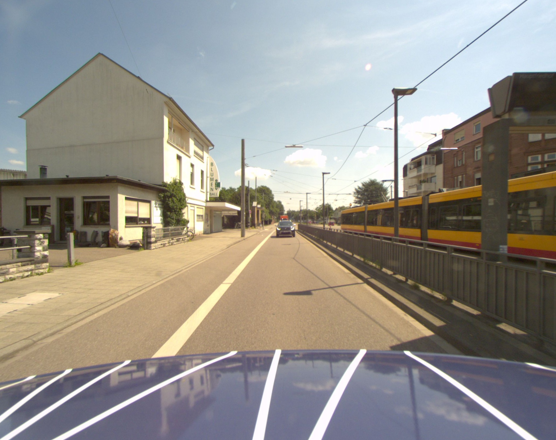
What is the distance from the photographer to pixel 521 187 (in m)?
9.29

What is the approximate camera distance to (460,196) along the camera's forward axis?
12424mm

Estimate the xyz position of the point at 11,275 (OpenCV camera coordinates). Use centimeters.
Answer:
(-625, 131, 588)

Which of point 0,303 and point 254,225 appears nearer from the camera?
point 0,303

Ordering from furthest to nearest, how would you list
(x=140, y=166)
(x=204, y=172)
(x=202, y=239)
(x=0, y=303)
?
1. (x=204, y=172)
2. (x=202, y=239)
3. (x=140, y=166)
4. (x=0, y=303)

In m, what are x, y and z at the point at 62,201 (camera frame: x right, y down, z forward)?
(-11.44, -0.96, 13.36)

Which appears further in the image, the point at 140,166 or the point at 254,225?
the point at 254,225

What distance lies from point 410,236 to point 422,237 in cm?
140

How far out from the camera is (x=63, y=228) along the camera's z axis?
13411 mm

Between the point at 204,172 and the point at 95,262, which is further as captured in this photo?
the point at 204,172

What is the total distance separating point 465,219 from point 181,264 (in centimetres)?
1317

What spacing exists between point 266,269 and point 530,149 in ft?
96.0

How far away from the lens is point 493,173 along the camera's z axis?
3.31m

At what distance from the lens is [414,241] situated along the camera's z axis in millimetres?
16713

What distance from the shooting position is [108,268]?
328 inches

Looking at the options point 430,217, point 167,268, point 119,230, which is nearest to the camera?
point 167,268

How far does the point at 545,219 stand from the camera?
8.30m

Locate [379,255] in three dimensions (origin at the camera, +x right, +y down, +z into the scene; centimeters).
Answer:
(280, 97, 687)

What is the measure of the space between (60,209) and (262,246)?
1110cm

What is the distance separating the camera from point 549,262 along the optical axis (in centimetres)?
820

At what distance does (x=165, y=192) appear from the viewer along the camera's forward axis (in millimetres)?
16992

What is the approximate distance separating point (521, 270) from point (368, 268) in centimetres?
585

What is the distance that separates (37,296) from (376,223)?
23497 mm
